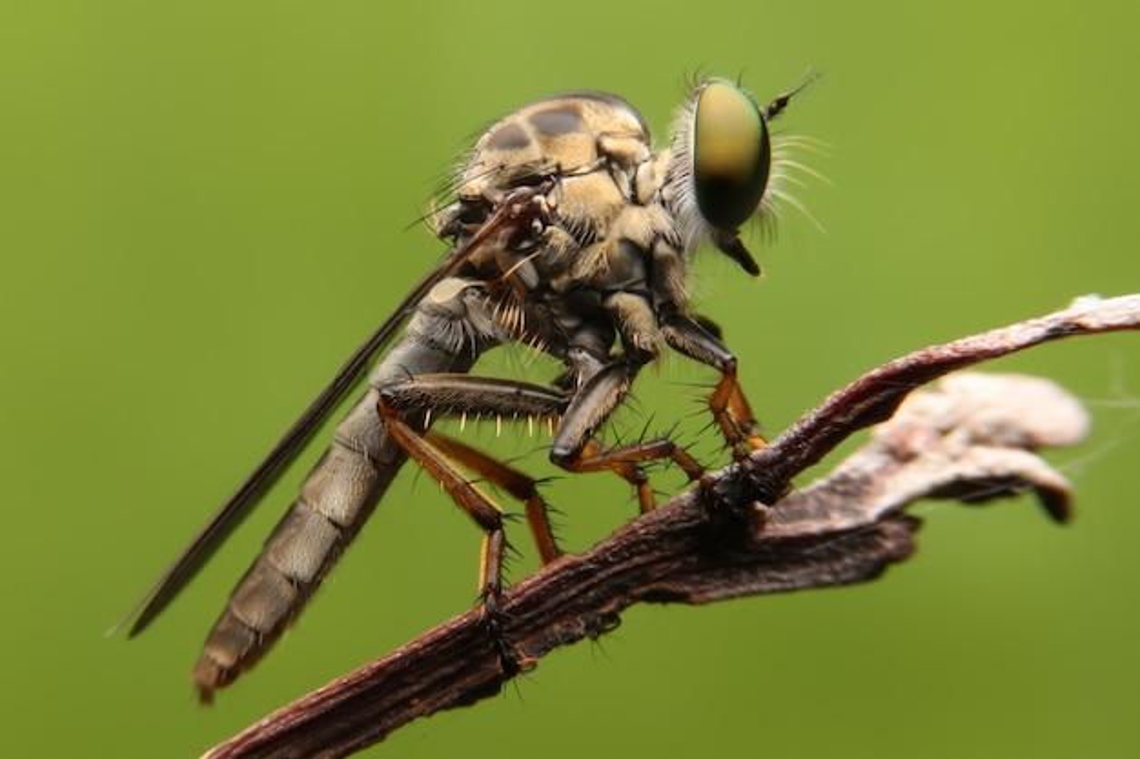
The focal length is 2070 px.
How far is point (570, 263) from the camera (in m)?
0.04
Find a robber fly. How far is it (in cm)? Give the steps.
Position in the image: (538, 286)
Edges: (193, 674), (789, 95)
Apparent size = √((789 - 193)² + (674 - 95)²) = 831 px
True size ≈ 1.5 cm
Depth = focal length × true size / apparent size = 2070 × 1.5 / 831 = 3.7 cm
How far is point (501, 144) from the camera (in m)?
0.04
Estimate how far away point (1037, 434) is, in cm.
3.1
